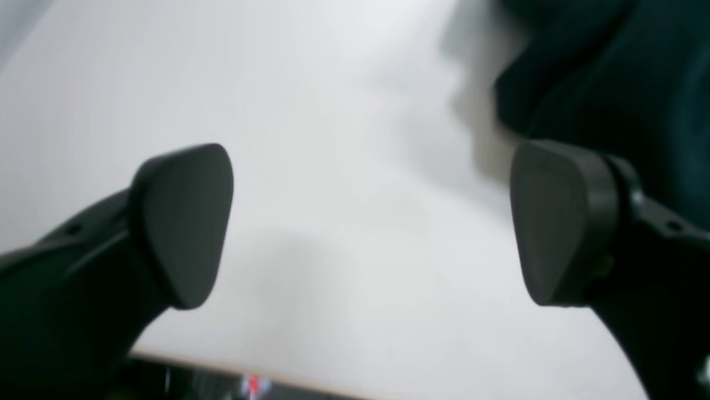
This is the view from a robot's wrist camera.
Prompt: Please compute the straight-line distance between the spot at (x=193, y=313) and the spot at (x=589, y=380). Answer in cm.
Response: 19.5 cm.

Prompt: Please compute the straight-line distance between the spot at (x=25, y=155) and the spot at (x=477, y=78). Answer in cm.
Response: 34.8 cm.

Prompt: Please compute the straight-line distance between the spot at (x=300, y=143) and the spot at (x=202, y=313). Answer in cm.
Response: 11.3 cm.

Prompt: How far off is the spot at (x=477, y=78) from whoever took this picture, in cm?
Response: 22.5 cm.

Prompt: distance from camera to the spot at (x=300, y=143), in cm?
Response: 24.6 cm.

Prompt: Need the farther of the spot at (x=589, y=380) and the spot at (x=202, y=313) from the camera.
Response: The spot at (x=202, y=313).

Prompt: i need the depth for the spot at (x=38, y=42)
Answer in cm.
Response: 39.3 cm.

Prompt: How far into the scene is the spot at (x=25, y=155), counting from the camera, in cm?
Response: 31.8 cm.

